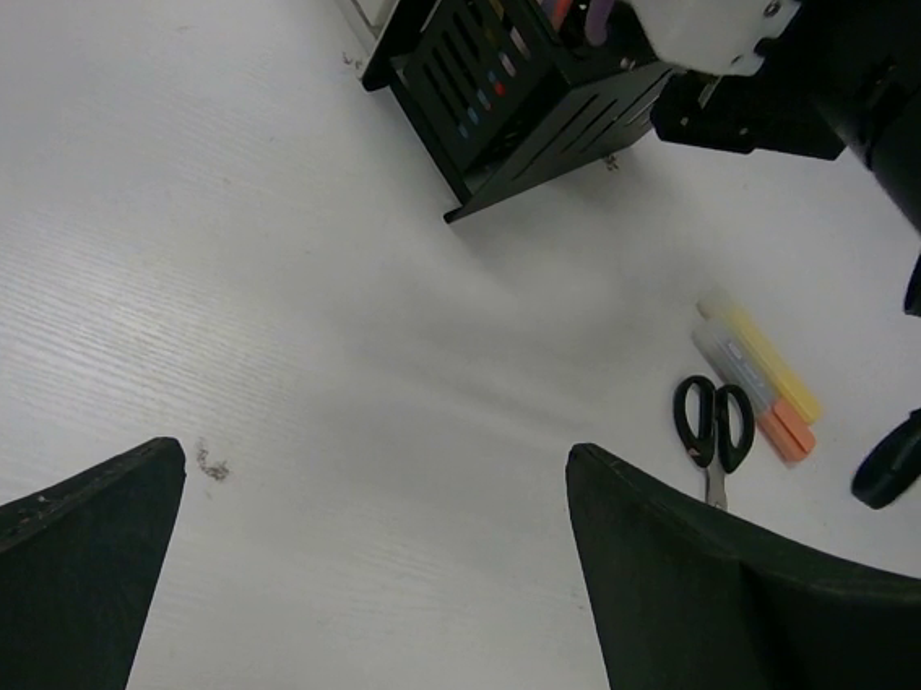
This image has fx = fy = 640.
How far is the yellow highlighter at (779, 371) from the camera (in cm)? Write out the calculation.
True span ≈ 11.5 cm
Edge pixels: (706, 296), (821, 413)
Span in pixels = √((821 - 706)² + (413 - 296)²) = 164 px
Depth = focal length · true span / span in pixels = 640 · 11.5 / 164 = 44.9 cm
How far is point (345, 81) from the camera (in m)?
0.40
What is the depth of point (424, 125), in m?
0.40
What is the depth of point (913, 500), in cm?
48.2
